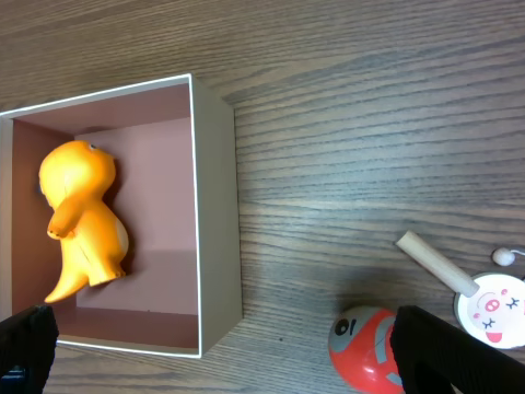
Which side border of the image, left or right, has less space between it and the pig-face rattle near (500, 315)?
Answer: right
If someone crossed the pig-face rattle over to the gripper's opposite side, would it move right or left as seen by the camera?
Answer: left
